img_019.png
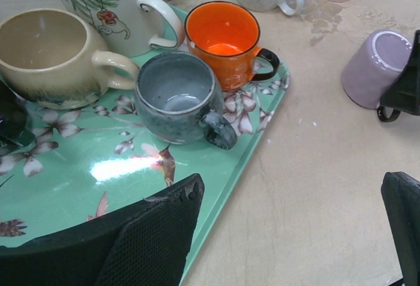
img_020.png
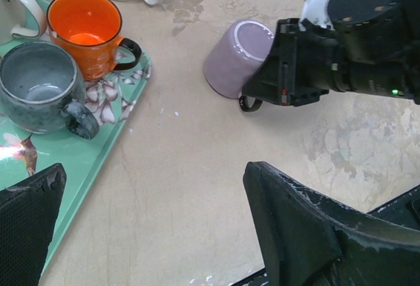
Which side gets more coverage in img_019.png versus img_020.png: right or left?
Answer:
Left.
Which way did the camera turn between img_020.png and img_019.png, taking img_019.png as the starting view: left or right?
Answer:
Right.
